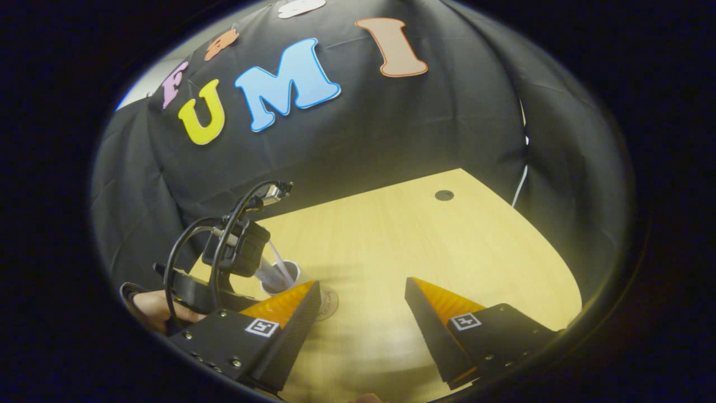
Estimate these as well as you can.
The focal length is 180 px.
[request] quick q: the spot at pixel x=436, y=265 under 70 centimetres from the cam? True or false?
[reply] True.
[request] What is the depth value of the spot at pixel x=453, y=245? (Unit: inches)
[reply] 12.7 inches, roughly.
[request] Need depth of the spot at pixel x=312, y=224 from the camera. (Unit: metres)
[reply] 0.546 metres or so.
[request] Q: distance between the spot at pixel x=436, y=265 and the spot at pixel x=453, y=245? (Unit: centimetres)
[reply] Looks like 6.3 centimetres.
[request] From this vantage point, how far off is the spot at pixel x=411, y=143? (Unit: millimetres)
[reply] Close to 519 millimetres.
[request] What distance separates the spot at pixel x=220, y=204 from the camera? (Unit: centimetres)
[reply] About 69.1 centimetres.
